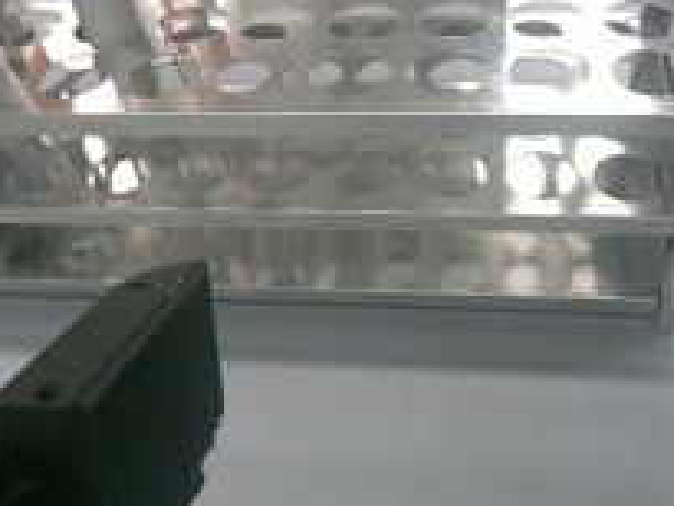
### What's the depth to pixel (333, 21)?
19.5 cm.

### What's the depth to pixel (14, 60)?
20.1 cm.

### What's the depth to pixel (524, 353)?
19.9 cm.

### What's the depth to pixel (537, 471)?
17.3 cm.

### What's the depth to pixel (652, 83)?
16.2 cm.

